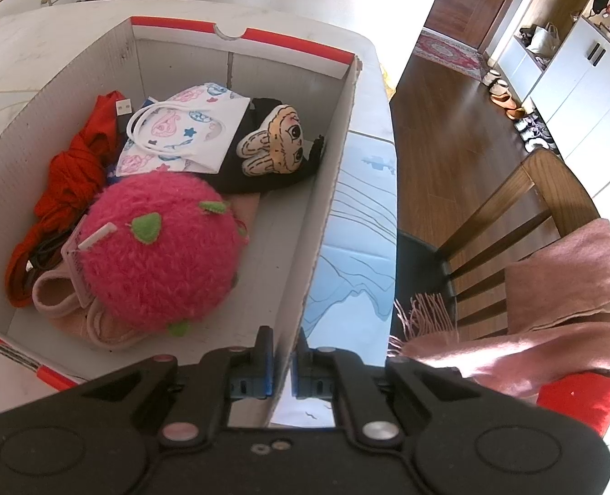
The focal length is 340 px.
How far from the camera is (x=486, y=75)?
6.748ft

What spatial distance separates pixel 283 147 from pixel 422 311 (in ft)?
1.604

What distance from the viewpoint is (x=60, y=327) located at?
6.77 inches

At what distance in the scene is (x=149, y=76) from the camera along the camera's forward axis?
0.279 m

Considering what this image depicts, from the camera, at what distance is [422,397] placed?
2.63 inches

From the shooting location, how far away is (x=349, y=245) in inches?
10.97

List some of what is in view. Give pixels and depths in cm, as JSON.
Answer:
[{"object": "patterned face mask", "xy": [184, 131], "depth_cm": 20.8}, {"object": "red cloth", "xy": [71, 181], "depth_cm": 19.3}, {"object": "pink plush ball", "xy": [162, 254], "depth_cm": 15.0}, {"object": "pink scarf", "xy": [562, 289], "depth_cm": 36.8}]

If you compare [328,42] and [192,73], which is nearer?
[192,73]

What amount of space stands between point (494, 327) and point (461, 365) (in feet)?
0.907

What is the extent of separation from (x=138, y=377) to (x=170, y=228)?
0.095 m

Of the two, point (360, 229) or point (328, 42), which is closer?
point (360, 229)

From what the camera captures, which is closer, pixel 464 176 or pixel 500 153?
pixel 464 176

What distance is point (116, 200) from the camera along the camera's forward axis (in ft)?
0.505

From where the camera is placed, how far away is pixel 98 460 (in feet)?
0.132

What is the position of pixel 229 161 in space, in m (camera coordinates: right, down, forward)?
(-0.053, -0.061, 0.229)

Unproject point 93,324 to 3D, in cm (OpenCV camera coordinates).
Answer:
(-13.1, 4.7, 17.7)

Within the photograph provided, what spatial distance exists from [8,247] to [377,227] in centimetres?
29.7

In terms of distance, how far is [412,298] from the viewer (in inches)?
24.57
